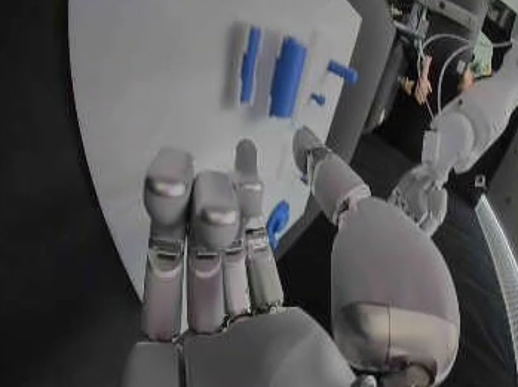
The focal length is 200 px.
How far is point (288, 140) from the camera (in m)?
0.284
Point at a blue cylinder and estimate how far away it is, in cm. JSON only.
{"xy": [290, 65], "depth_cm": 16.8}
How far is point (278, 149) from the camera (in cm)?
27.4
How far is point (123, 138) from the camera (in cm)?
10.2
